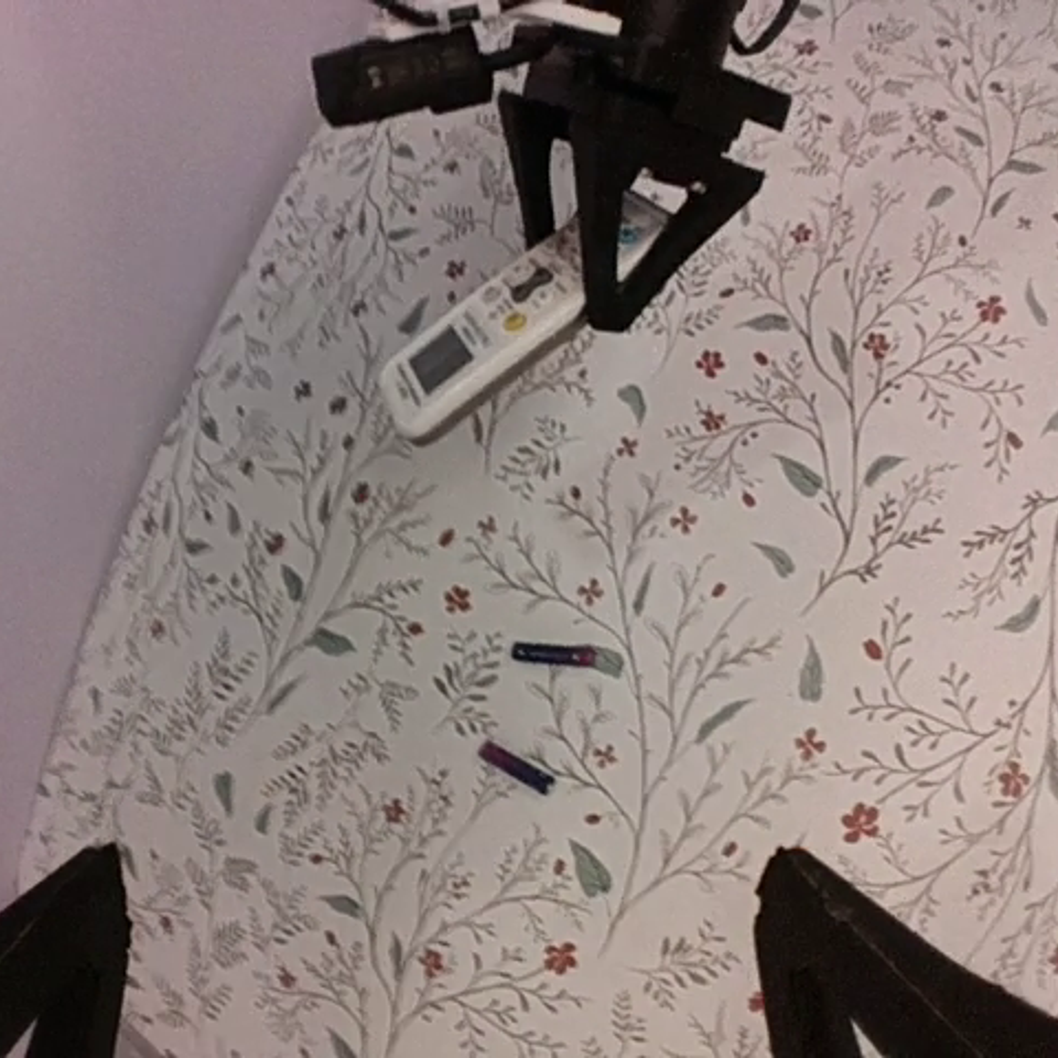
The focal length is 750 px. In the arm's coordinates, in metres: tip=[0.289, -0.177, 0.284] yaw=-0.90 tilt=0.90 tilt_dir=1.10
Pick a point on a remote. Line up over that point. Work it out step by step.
Remote: at (435, 380)
Where the gripper would land: (714, 803)
Offset right in the picture ≈ -0.063 m
Offset up in the picture ≈ 0.155 m
Picture right, in the arm's axes = (cos(yaw), sin(yaw)) = (cos(-0.90), sin(-0.90)) = (0.622, -0.783)
Picture up, in the arm's axes = (-sin(yaw), cos(yaw)) = (0.783, 0.622)
Move = offset right · picture right + offset up · picture up = -0.063 · (0.622, -0.783) + 0.155 · (0.783, 0.622) = (0.082, 0.146) m
Target = tip + move = (0.289, -0.177) + (0.082, 0.146) = (0.371, -0.031) m
Distance to move = √(0.082² + 0.146²) = 0.167 m
Lined up before moving (within 0.02 m)? 0.167 ≥ 0.02, so no
